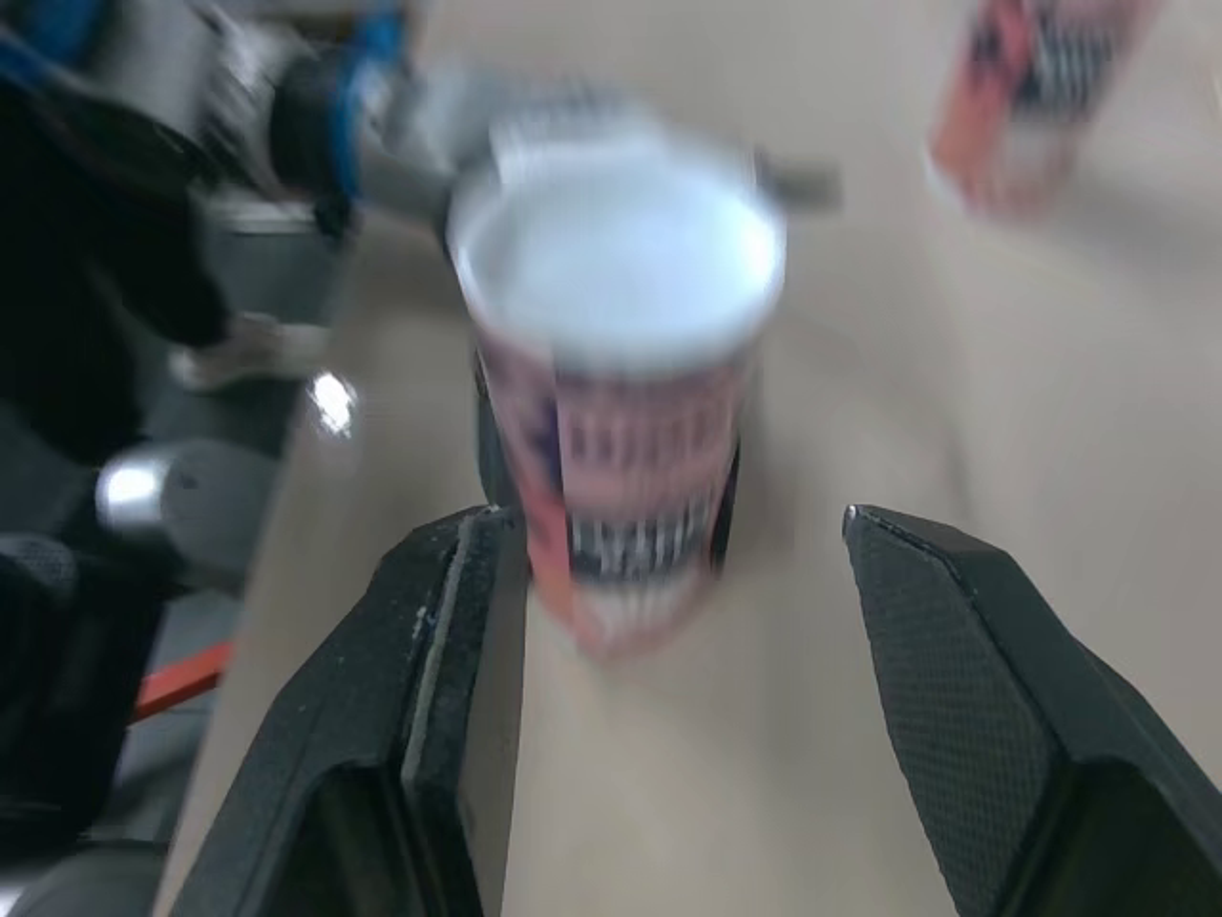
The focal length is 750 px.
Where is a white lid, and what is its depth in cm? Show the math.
Position in the image: (631, 253)
Opposite edges: (453, 254), (783, 254)
Size in pixels = 783 - 453 = 330 px
Actual size ≈ 6.7 cm
Depth = focal length · actual size / size in pixels = 750 · 6.7 / 330 = 15.2 cm
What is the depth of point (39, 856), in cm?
33.7
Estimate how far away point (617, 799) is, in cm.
22.4
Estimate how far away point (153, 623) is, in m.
0.420
